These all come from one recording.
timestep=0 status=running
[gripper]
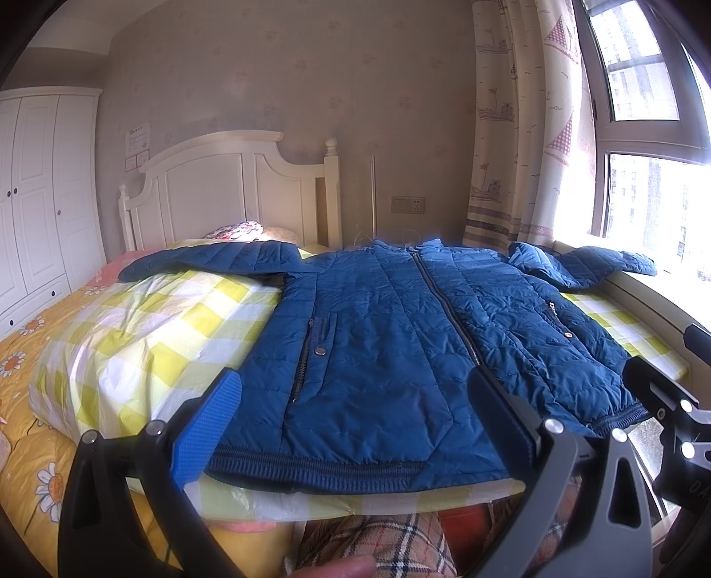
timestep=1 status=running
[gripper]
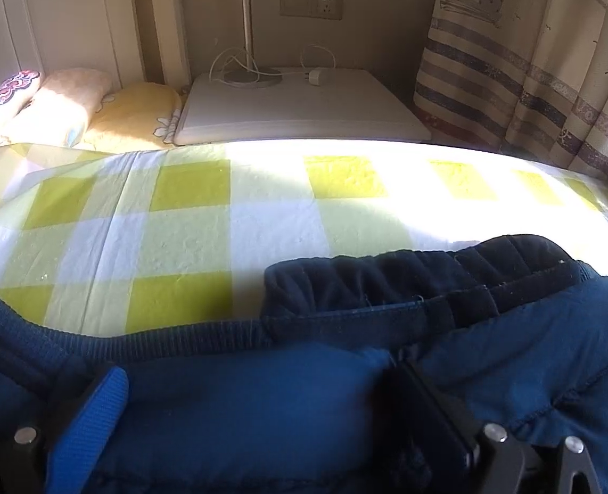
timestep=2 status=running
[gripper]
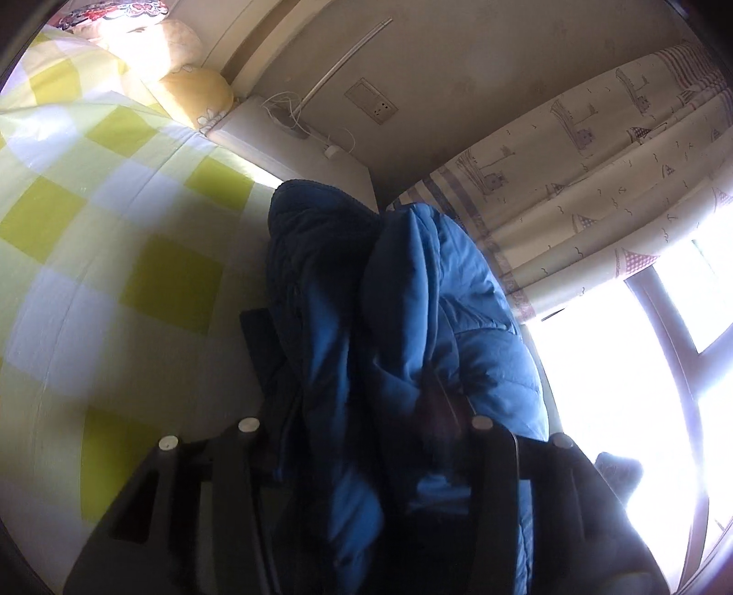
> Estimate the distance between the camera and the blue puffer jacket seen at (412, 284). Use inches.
4.1
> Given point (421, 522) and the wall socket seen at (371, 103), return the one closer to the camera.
point (421, 522)
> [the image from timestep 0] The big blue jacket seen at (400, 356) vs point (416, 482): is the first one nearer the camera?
no
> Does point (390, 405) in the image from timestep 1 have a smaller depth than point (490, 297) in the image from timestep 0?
yes
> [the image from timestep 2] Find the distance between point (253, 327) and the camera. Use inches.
6.2
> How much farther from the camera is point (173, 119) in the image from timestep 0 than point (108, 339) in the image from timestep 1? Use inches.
41.8
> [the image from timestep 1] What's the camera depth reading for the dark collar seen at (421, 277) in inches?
6.3
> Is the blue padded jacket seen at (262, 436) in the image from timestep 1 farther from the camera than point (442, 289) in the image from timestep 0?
no
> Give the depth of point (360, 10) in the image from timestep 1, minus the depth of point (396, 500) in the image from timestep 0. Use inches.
23.2
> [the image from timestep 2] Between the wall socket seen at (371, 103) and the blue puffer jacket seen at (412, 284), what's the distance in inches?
37.0
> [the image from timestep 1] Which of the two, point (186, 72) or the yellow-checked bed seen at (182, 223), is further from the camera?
point (186, 72)
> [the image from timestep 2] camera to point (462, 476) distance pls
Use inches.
3.0
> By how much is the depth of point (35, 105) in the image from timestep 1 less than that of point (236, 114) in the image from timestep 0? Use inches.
26.5
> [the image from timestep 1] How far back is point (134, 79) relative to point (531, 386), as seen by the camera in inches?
25.6
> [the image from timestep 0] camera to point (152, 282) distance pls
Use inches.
17.4
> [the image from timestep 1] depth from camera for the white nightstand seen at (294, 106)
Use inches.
25.7
